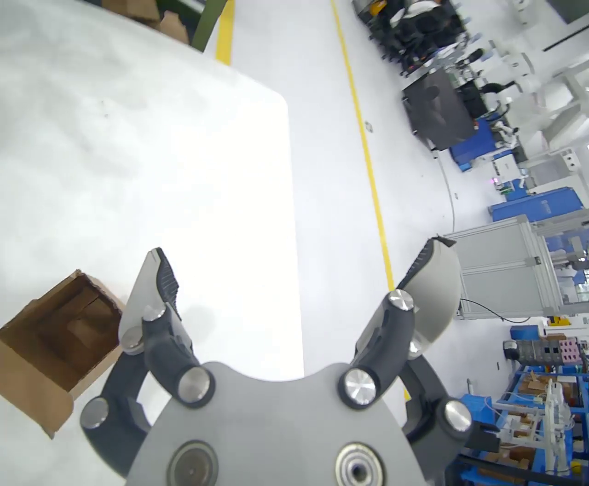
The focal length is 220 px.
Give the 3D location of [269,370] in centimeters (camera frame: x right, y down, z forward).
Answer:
(-2.6, 22.2, 36.2)

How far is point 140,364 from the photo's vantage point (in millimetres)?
78

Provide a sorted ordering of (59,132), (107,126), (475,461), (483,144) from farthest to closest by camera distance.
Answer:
(483,144) > (475,461) > (107,126) > (59,132)

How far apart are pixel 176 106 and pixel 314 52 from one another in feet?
7.537

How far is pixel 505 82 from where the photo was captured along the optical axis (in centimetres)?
252.8

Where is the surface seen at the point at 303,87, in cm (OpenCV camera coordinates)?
(15.3, -121.1, 178.8)

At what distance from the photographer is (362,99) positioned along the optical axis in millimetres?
2422

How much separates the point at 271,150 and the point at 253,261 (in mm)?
249

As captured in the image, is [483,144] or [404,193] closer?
[404,193]

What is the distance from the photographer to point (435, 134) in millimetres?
3180

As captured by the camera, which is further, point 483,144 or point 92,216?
point 483,144

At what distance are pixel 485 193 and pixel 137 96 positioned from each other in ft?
27.678

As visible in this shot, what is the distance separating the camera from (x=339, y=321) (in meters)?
1.345

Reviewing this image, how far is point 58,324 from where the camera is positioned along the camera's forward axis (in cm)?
23.8

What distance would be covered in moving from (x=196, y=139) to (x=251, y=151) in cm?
10.6

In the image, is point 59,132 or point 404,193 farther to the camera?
point 404,193

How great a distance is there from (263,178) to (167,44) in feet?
1.012

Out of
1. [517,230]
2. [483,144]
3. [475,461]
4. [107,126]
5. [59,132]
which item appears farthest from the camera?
[483,144]

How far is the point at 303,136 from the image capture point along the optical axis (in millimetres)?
1607

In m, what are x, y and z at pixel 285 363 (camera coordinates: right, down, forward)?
(0.000, 0.221, 0.380)

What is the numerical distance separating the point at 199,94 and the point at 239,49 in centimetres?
144.0

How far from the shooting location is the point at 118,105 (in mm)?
332

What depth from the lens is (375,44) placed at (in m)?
3.375
